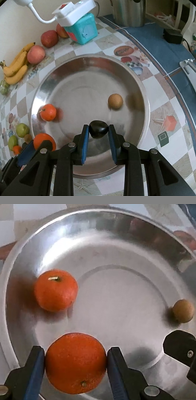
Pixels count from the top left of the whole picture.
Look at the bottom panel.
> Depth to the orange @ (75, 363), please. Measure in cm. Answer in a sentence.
The distance between the lens and the orange @ (75, 363) is 10.7 centimeters.
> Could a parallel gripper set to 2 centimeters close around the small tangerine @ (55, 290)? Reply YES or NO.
NO.
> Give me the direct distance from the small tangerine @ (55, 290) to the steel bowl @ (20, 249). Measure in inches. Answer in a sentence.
A string stretched from the small tangerine @ (55, 290) to the steel bowl @ (20, 249) would measure 1.8 inches.
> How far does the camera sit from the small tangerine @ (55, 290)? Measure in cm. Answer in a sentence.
The range from the camera to the small tangerine @ (55, 290) is 16.0 centimeters.
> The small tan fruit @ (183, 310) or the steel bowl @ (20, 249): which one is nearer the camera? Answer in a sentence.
Between the small tan fruit @ (183, 310) and the steel bowl @ (20, 249), the lens is nearest to the steel bowl.
